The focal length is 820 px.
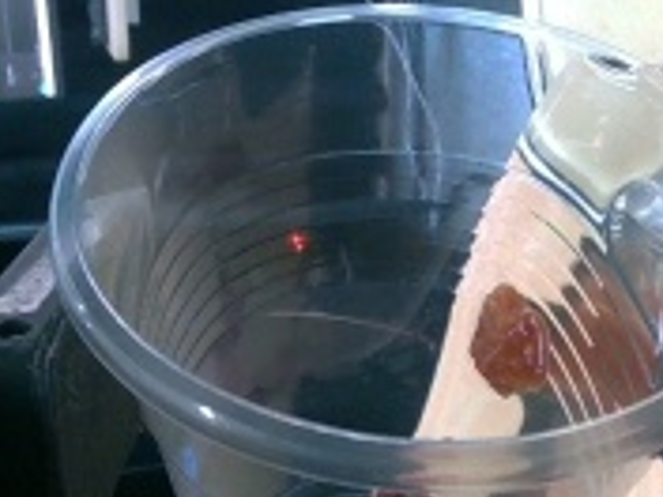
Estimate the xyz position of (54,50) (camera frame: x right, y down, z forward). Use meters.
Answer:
(-0.524, -0.375, 1.524)

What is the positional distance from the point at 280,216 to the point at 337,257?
0.047 ft

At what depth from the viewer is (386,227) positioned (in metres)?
0.134

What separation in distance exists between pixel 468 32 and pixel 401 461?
69 mm

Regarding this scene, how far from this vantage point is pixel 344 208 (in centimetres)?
13.1

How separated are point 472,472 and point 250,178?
6.7 cm

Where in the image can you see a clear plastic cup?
(401,321)

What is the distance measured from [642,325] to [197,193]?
0.059 m

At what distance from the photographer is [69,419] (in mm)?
77

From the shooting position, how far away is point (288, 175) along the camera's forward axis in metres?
0.123

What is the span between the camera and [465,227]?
0.131 m

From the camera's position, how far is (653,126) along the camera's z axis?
0.097 m

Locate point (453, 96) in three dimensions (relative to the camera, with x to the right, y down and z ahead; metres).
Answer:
(0.018, -0.022, 0.119)

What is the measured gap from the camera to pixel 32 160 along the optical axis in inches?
73.47

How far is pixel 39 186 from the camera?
1.888m
